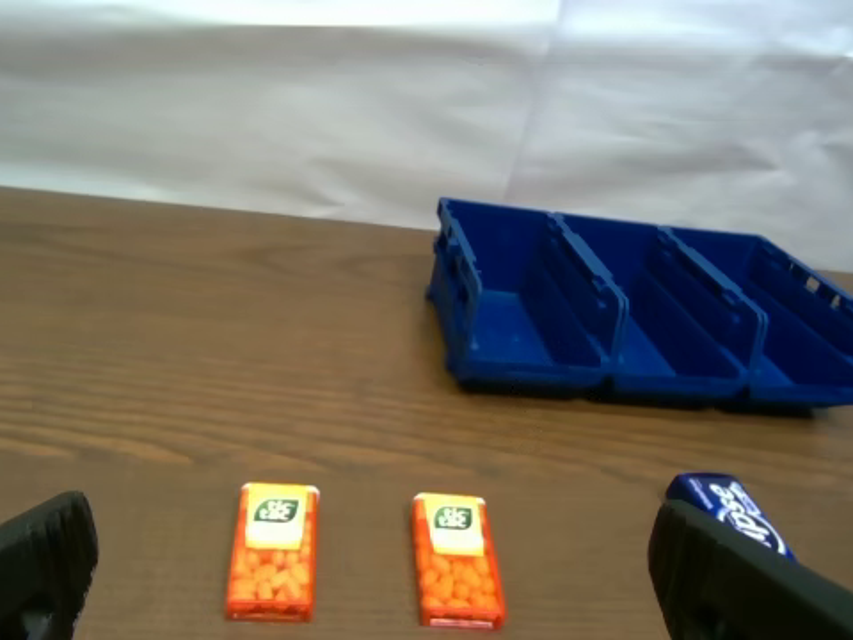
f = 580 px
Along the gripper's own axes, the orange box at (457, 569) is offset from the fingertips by 3.7cm right, 14.7cm down and 11.8cm forward.
